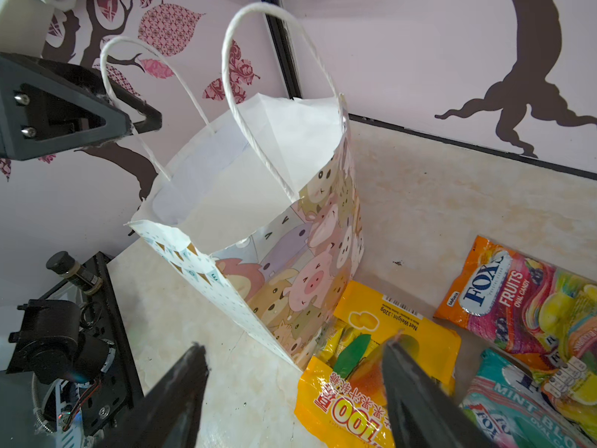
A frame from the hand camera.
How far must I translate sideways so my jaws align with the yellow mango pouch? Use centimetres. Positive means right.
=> 4.9
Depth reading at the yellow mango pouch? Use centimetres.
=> 26.2
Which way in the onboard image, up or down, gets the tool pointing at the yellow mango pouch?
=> down
